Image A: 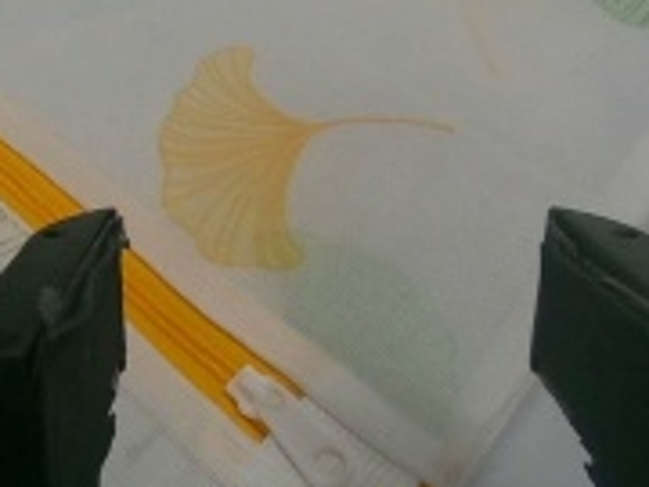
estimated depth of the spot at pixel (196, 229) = 16 cm
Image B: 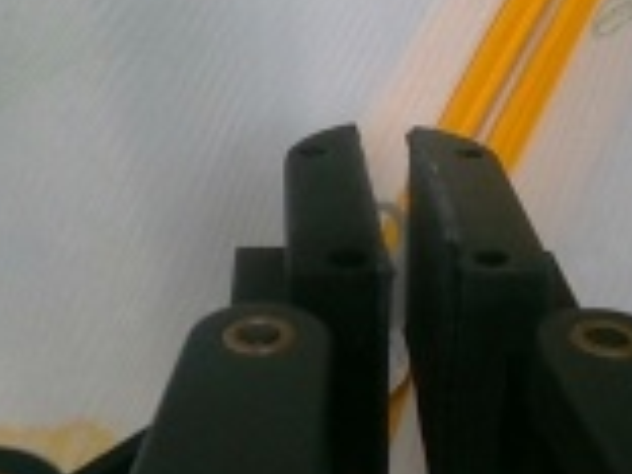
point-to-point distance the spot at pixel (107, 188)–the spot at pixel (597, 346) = 6 cm
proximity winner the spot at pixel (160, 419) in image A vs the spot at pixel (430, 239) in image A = the spot at pixel (160, 419) in image A
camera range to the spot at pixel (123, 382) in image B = 10 cm
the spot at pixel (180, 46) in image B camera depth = 12 cm
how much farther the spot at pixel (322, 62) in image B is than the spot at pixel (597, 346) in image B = 5 cm
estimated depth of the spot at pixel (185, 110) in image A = 17 cm
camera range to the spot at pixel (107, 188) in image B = 11 cm
